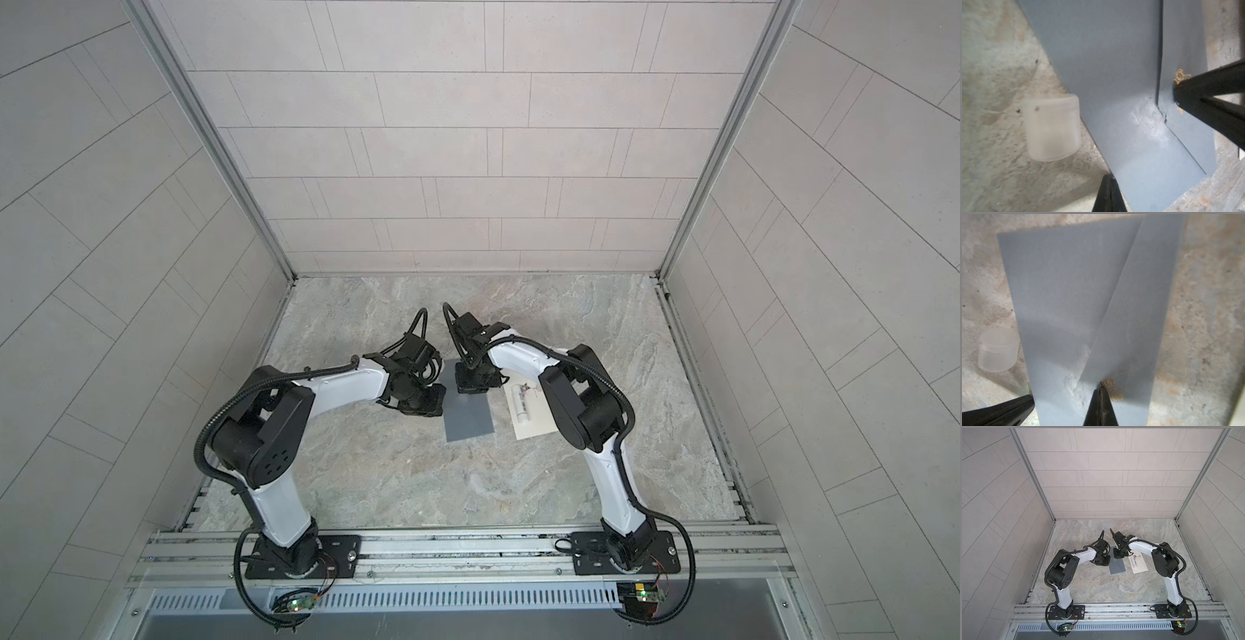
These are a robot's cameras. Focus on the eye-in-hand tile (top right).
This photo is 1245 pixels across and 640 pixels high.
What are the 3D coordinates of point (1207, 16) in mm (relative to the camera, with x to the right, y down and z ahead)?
(80, -64, 92)

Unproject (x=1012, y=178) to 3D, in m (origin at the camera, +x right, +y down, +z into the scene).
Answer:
(-0.055, 0.042, 0.072)

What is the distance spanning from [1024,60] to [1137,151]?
0.10 meters

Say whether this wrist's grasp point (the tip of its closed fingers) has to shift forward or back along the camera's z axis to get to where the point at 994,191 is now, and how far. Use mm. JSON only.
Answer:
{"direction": "back", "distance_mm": 21}

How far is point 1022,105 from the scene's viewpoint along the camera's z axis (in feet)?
0.21

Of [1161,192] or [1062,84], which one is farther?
[1161,192]

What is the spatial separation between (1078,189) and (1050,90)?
0.07 m

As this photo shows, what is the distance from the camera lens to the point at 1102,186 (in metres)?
0.08

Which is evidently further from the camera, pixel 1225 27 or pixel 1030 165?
pixel 1225 27

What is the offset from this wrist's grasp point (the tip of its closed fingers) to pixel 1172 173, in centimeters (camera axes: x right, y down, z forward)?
(6.8, 0.8, 2.4)

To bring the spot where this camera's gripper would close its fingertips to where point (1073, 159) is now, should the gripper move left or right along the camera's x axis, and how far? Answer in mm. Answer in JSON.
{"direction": "left", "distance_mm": 22}

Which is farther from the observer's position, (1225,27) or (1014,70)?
(1225,27)

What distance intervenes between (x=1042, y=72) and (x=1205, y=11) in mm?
122

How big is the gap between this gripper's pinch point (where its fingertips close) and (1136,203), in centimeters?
4.7

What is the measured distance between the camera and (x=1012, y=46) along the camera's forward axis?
6.1 cm

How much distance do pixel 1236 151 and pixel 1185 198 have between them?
0.09 m

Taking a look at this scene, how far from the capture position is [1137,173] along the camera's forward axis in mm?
100

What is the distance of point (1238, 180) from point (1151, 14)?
25.9cm

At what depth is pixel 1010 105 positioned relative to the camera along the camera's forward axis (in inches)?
2.55

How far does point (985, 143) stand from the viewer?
0.06 m

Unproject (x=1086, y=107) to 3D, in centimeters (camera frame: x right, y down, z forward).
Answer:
(-1.1, 0.1, 7.7)

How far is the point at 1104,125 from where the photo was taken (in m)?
0.08

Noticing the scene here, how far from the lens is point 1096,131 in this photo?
0.269ft

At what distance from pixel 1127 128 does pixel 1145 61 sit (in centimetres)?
4.6

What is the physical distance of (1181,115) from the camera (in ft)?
0.33
